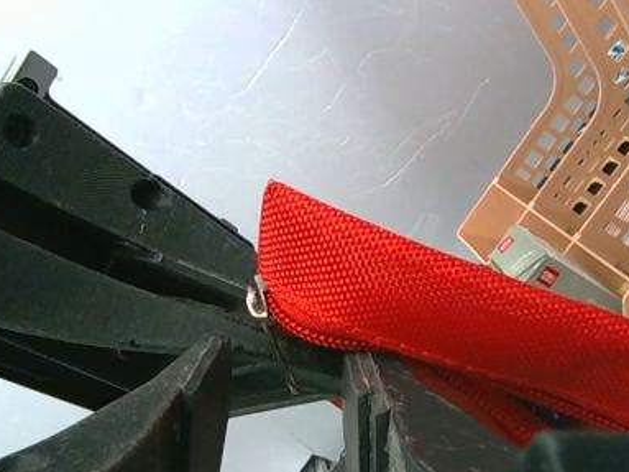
sensor-to-point x=132, y=12 distance (cm): 64.9
point x=296, y=15 camera range (cm): 66.6
point x=445, y=426 vs point x=51, y=23 closest: point x=445, y=426
closer to camera (point x=442, y=168 vs point x=523, y=426): point x=523, y=426
